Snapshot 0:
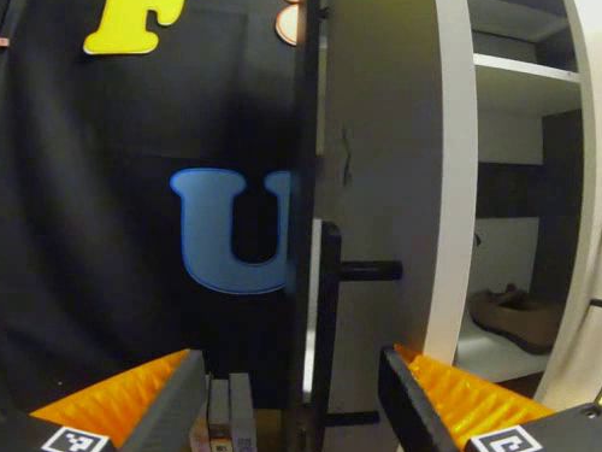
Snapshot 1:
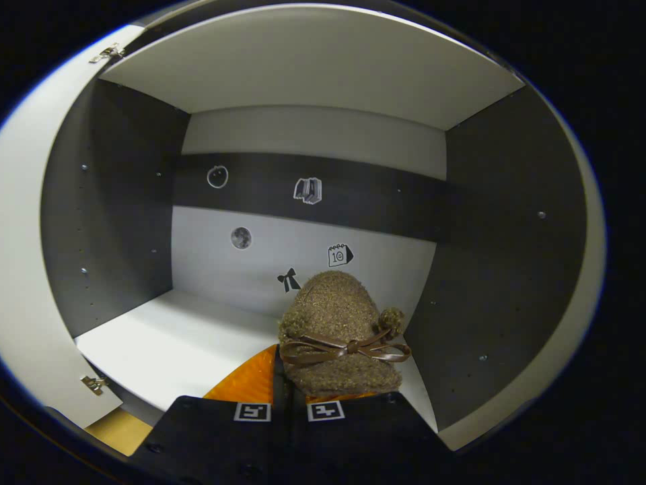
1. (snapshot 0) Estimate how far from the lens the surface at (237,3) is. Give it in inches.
about 30.6 inches
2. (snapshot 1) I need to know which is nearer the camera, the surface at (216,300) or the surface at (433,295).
the surface at (433,295)
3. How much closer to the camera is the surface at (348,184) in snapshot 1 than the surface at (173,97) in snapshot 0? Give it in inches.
18.1 inches
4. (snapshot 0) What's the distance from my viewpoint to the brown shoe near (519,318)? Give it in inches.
about 19.8 inches
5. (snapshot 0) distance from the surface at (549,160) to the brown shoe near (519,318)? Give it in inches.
about 15.1 inches
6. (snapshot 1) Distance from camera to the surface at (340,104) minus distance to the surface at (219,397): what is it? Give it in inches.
about 9.1 inches
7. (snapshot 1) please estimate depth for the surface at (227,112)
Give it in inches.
about 12.2 inches
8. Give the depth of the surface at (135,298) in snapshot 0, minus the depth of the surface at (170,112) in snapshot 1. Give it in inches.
23.1 inches
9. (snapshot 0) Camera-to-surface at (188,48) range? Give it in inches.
about 30.4 inches
